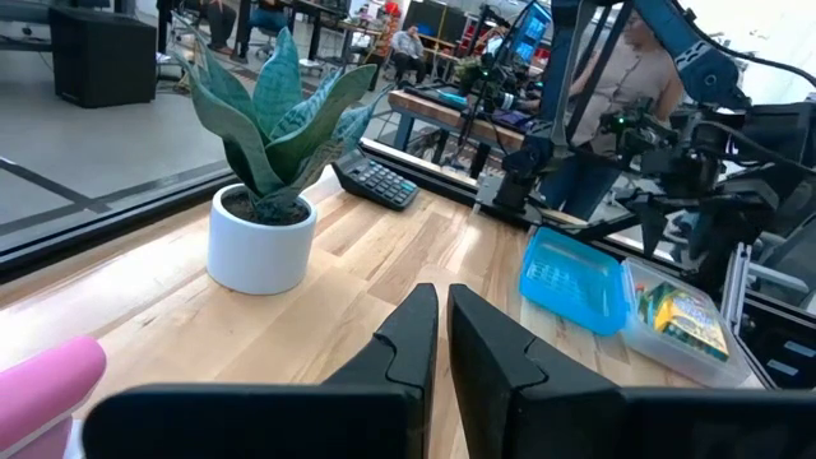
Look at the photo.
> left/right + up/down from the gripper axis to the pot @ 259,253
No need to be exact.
It's 15 cm to the left and 9 cm down.
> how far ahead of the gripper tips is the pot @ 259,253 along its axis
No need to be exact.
25 cm along the approach axis.
